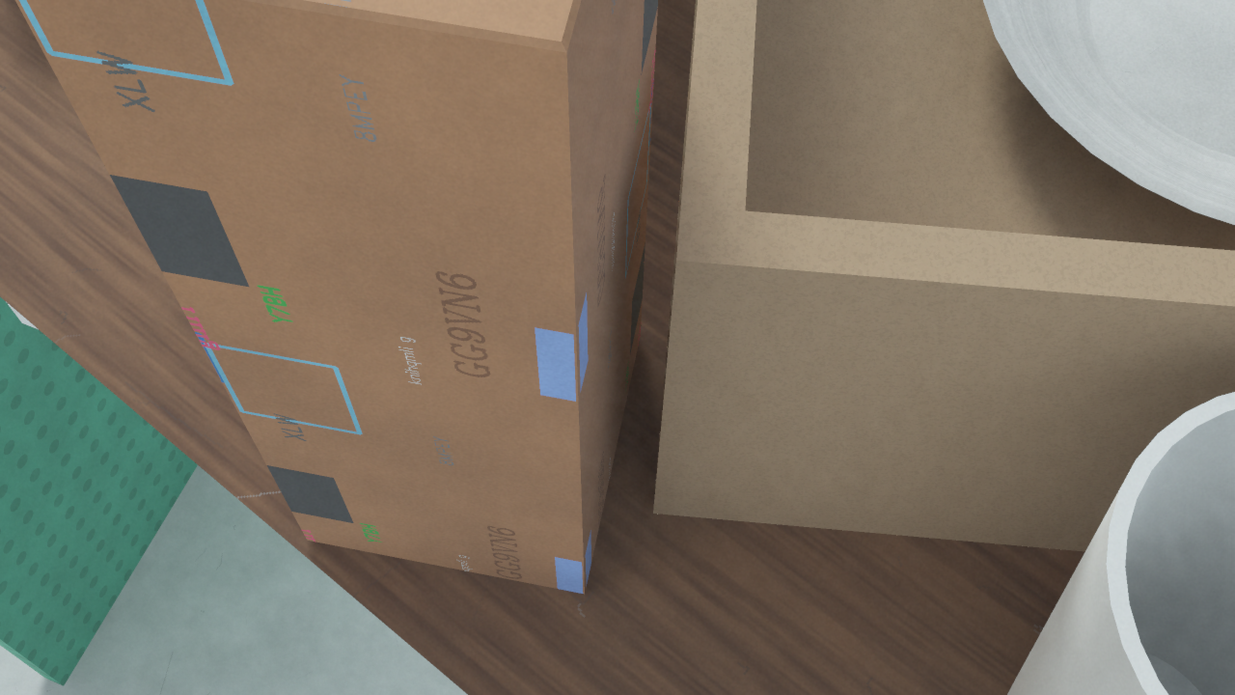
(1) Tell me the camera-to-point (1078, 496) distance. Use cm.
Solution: Approximately 31.1 cm.
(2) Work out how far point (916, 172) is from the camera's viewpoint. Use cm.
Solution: I'd say 39.0 cm.
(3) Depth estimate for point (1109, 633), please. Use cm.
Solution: Point (1109, 633) sits about 22.1 cm away.
